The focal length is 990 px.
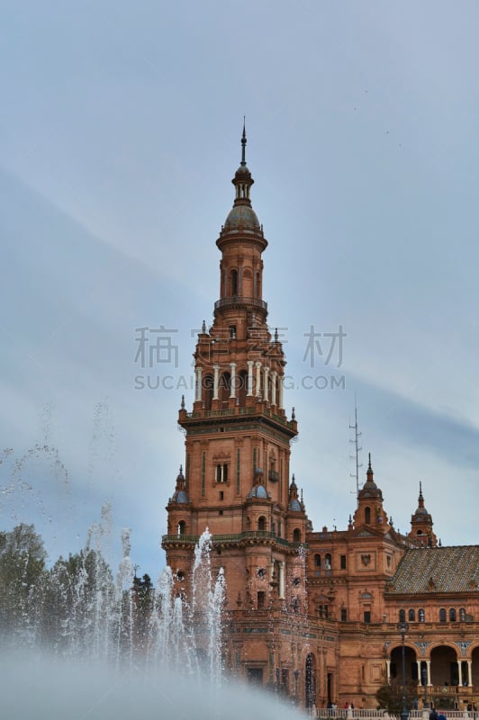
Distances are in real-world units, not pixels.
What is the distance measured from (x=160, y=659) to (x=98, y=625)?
6.28m

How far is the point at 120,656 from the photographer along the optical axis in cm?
7375

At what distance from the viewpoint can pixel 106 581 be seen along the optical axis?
7875 cm

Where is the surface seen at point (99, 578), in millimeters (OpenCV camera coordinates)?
(-11074, 17270, 78188)

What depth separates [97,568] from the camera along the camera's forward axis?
71.4 meters

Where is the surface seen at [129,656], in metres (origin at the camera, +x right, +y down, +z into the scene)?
(-8.44, 22.70, 75.62)

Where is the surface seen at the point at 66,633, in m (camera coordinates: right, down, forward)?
(-13.41, 21.15, 76.50)

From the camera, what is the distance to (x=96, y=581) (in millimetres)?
73750

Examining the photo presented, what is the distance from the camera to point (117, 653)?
74.6 meters

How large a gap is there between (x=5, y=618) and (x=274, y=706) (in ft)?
75.1

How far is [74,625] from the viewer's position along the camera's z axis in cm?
7738

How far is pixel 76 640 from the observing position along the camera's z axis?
74062 millimetres

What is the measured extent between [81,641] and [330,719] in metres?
20.7

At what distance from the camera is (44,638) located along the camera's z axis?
2992 inches

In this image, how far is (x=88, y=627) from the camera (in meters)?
76.6
